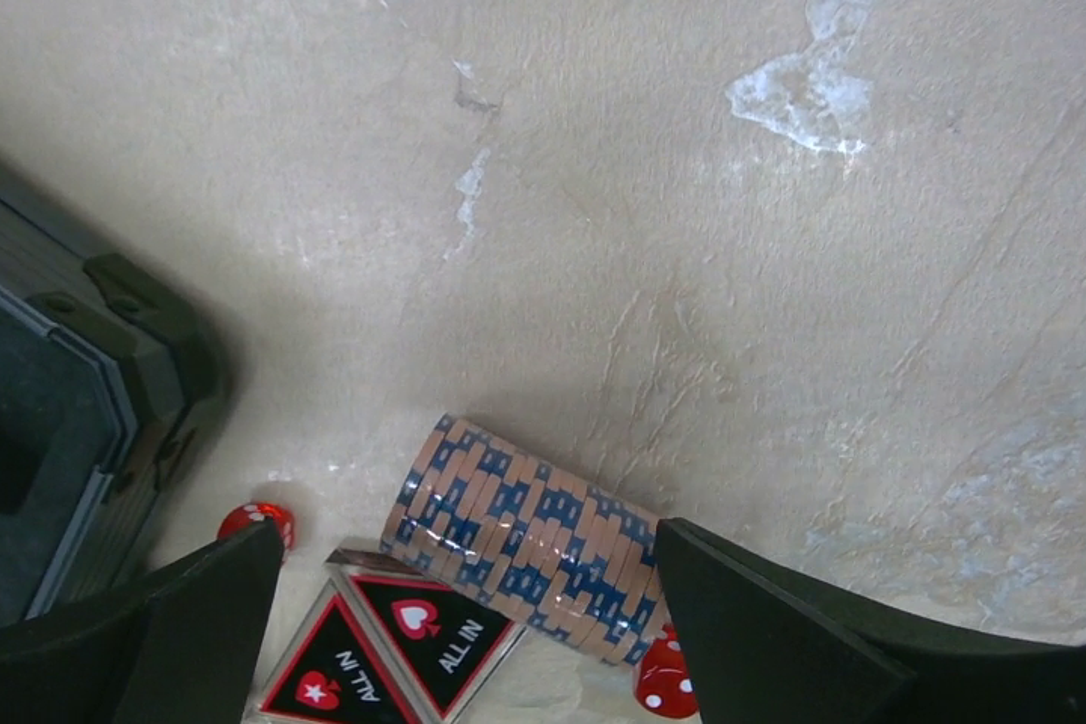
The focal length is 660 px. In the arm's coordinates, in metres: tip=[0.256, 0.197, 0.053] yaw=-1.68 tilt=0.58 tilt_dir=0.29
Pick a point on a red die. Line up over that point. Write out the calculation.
Red die: pixel (664, 685)
Where the gripper would land: (481, 506)
Offset right in the picture ≈ 0.047 m
Offset up in the picture ≈ -0.056 m
Picture right, in the arm's axes = (cos(yaw), sin(yaw)) = (cos(-1.68), sin(-1.68)) = (-0.109, -0.994)
Picture up, in the arm's axes = (-sin(yaw), cos(yaw)) = (0.994, -0.109)
Move = offset right × picture right + offset up × picture up = 0.047 × (-0.109, -0.994) + (-0.056) × (0.994, -0.109) = (-0.061, -0.041) m
Goal = tip + move = (0.256, 0.197) + (-0.061, -0.041) = (0.195, 0.156) m
Length of the move = √((-0.061)² + (-0.041)²) = 0.073 m
Already lined up (within 0.02 m)? 0.073 ≥ 0.02, so no
